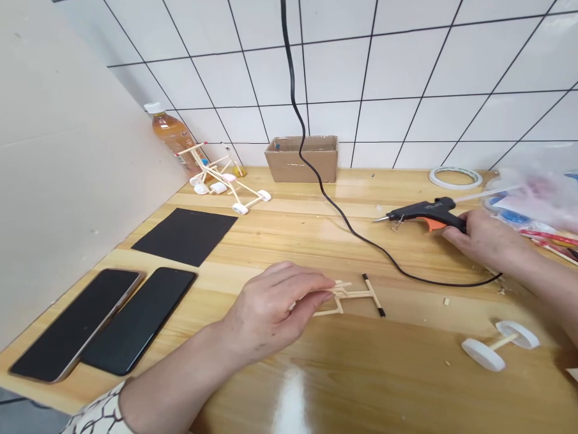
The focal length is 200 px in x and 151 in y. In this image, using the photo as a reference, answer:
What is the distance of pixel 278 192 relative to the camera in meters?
0.463

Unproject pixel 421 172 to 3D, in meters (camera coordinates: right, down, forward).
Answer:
(0.301, -0.134, 0.442)

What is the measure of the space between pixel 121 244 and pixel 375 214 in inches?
19.53

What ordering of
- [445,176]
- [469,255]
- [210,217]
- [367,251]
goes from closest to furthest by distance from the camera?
[469,255], [367,251], [445,176], [210,217]

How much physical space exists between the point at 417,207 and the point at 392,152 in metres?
0.204

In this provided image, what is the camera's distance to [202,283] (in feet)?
1.031

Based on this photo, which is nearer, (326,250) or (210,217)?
(326,250)

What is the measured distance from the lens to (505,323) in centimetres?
20.9

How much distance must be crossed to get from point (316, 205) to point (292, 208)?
0.052 m

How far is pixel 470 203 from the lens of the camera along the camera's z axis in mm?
363

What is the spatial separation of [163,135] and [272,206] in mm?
283

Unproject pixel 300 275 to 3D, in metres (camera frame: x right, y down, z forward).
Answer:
(0.011, 0.068, 0.176)

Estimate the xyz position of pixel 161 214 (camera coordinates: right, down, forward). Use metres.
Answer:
(-0.280, -0.008, 0.453)

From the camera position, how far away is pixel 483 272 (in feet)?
0.876

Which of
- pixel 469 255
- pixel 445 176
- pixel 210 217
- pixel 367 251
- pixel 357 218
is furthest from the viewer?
pixel 210 217

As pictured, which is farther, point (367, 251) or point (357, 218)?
point (357, 218)

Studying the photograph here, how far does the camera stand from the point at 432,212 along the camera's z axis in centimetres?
30.6

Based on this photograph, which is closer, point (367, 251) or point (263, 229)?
point (367, 251)

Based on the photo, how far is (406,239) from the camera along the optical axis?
0.323 metres

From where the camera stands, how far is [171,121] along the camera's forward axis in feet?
1.330

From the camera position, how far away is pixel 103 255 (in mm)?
384

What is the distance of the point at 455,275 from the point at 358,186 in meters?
0.275

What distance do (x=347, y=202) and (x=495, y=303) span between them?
283 millimetres
